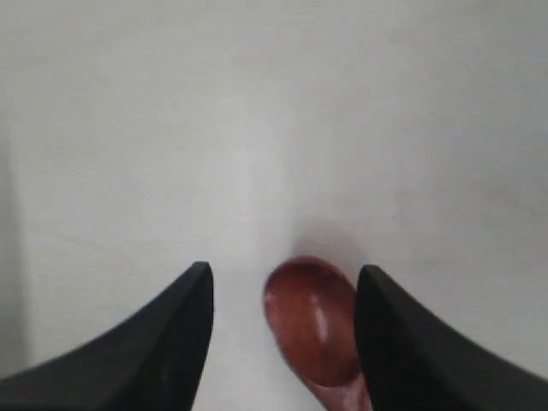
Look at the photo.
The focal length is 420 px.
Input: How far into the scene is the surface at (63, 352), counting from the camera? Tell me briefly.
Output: Around 20.0 cm.
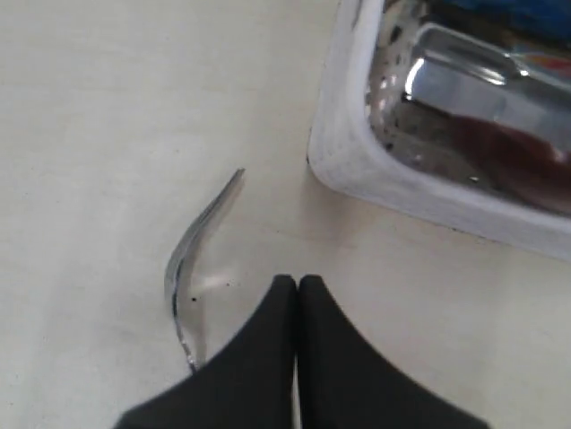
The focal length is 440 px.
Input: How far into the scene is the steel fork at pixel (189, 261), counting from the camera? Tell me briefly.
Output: Around 17.0 cm.
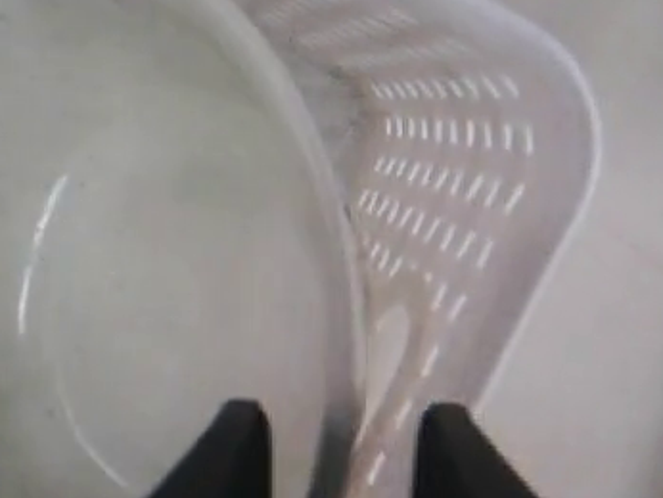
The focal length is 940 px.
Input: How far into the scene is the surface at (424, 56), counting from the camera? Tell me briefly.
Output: Around 21.6 cm.
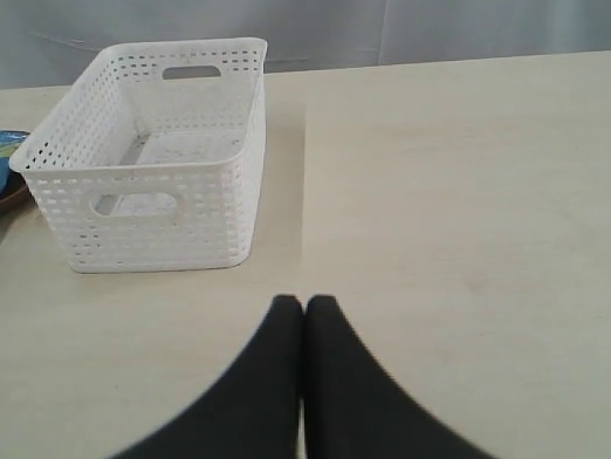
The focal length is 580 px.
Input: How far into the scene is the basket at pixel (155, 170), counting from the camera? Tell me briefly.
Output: Around 34.0 cm.
